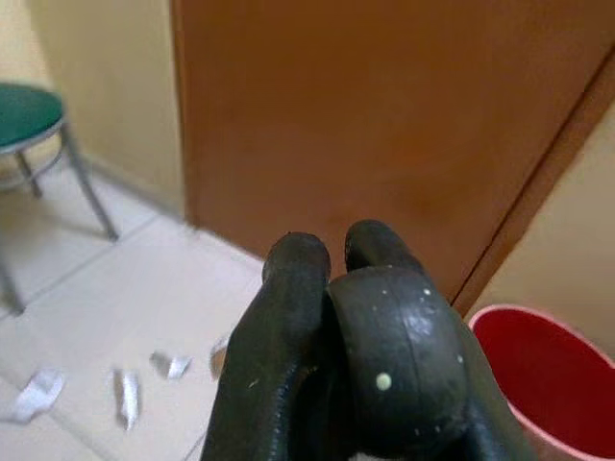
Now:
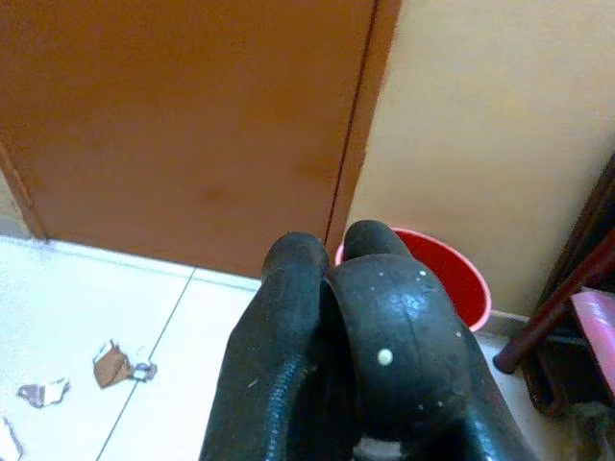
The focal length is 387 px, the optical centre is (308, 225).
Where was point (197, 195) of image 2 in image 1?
[338, 225]
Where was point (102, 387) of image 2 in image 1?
[214, 379]
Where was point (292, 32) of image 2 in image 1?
[486, 97]
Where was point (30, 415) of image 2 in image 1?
[155, 382]
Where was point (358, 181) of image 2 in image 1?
[511, 253]
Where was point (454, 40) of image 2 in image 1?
out of view
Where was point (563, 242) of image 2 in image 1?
out of view
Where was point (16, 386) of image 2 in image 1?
[151, 352]
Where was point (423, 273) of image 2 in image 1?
on the gripper
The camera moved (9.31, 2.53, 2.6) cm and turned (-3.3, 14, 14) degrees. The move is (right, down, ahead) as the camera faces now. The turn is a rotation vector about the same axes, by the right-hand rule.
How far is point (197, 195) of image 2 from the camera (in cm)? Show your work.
Match in image 1: (338, 225)
Lens distortion: small
With the camera's turn undone = (338, 225) rotated by (3.3, -14, -14) degrees = (240, 207)
Shift in x = 240 - 197 = 43 px
Pixels from centre = 240 - 308 = -68 px
Depth = (focal length × move right - pixels from centre × move ahead) / shift = (387 × 9.31 - (-68) × 2.6) / 43 = (3602.97 - (-176.8)) / 43 = 3779.77 / 43 = 87.9 cm
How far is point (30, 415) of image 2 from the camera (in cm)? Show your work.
Match in image 1: (155, 382)
Lens distortion: small
With the camera's turn undone = (155, 382) rotated by (3.3, -14, -14) degrees = (86, 422)
Shift in x = 86 - 30 = 56 px
Pixels from centre = 86 - 308 = -222 px
Depth = (focal length × move right - pixels from centre × move ahead) / shift = (387 × 9.31 - (-222) × 2.6) / 56 = (3602.97 - (-577.2)) / 56 = 4180.17 / 56 = 74.6 cm
